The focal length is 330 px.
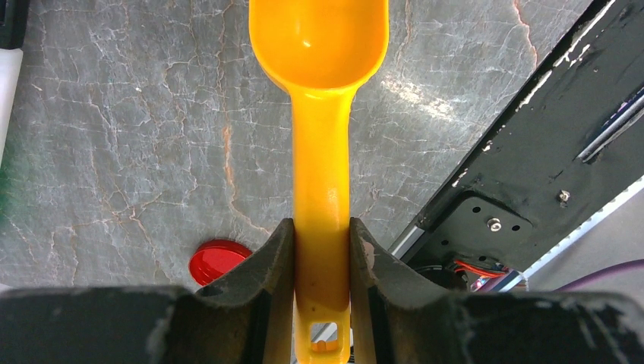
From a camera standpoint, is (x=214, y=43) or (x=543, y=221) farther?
(x=543, y=221)

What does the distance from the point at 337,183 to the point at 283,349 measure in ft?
0.201

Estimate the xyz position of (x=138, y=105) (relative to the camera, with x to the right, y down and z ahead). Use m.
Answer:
(-0.134, -0.055, 0.231)

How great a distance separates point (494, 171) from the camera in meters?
0.246

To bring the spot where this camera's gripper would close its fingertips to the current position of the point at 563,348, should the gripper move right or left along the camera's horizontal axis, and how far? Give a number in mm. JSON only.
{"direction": "right", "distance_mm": 24}

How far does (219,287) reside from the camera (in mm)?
76

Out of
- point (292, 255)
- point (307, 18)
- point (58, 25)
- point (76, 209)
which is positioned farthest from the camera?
point (76, 209)

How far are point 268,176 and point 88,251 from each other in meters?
0.208

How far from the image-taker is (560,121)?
22.2 centimetres

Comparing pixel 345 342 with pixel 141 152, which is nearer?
pixel 345 342

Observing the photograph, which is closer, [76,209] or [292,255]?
[292,255]

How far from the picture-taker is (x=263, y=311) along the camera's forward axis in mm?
63

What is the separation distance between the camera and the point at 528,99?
0.215 metres

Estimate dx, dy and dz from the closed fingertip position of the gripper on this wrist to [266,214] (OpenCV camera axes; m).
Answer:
(-0.050, 0.009, 0.133)

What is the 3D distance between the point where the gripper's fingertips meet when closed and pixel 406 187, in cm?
12.8

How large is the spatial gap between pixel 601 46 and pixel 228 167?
10.21 inches

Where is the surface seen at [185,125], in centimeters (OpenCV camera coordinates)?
(-10.3, -4.2, 23.8)

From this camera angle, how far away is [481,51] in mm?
201

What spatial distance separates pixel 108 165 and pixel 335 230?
0.225m

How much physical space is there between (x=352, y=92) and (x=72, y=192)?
0.274m

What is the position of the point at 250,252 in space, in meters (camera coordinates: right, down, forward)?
(-0.072, 0.064, 0.306)

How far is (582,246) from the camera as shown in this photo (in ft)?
0.924

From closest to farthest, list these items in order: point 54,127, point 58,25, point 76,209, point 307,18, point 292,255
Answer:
point 292,255, point 307,18, point 58,25, point 54,127, point 76,209

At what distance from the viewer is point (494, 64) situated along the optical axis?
0.205m

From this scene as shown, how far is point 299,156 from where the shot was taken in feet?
0.422

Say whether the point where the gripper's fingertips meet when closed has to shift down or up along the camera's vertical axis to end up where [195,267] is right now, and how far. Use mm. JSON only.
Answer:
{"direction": "down", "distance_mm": 61}

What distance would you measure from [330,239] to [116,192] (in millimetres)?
233
